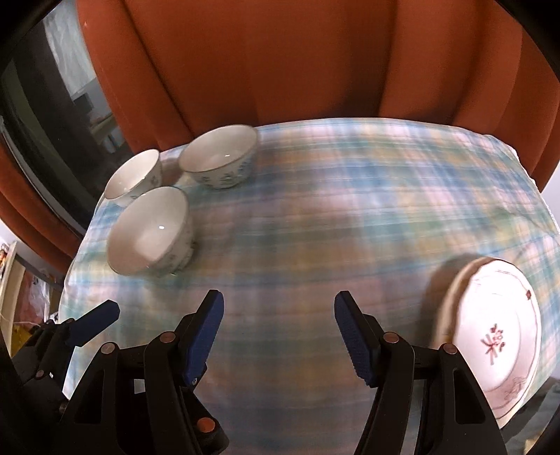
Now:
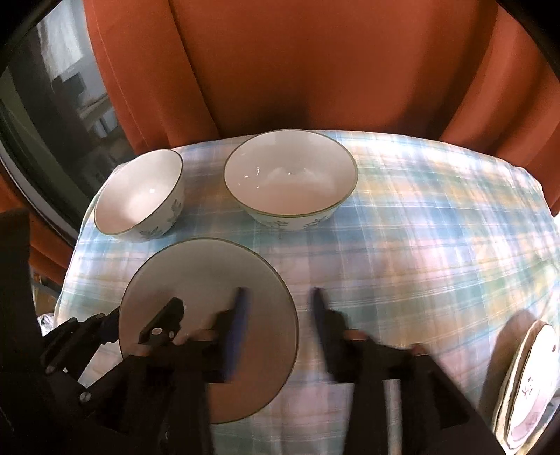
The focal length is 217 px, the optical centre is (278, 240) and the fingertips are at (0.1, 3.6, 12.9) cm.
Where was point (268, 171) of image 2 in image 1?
[210, 156]
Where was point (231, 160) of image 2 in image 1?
[185, 151]
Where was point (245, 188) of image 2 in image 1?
[193, 166]
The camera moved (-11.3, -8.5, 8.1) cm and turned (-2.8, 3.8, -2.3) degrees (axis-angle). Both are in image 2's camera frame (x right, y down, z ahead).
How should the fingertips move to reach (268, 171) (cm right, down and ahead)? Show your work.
In image 1: (210, 156)
Lens distortion: too large to triangulate
Depth by eye: about 23.3 cm
Right of the camera: about -1.0 cm
Down from the camera: about -7.6 cm
From the fingertips = (right, down, depth) - fingertips = (-1.0, -7.6, 23.3) - (0.1, 3.6, 12.9) = (-1.1, -11.2, 10.4) cm
Between the fingers? no
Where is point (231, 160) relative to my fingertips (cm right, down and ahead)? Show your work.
In image 1: (185, 151)
Lens distortion: too large to triangulate
Depth by eye: about 20.1 cm
Right of the camera: about -4.6 cm
Down from the camera: about -7.9 cm
From the fingertips = (right, down, depth) - fingertips = (-4.6, -7.9, 20.1) - (0.1, 3.6, 12.9) = (-4.7, -11.5, 7.2) cm
Between the fingers? no
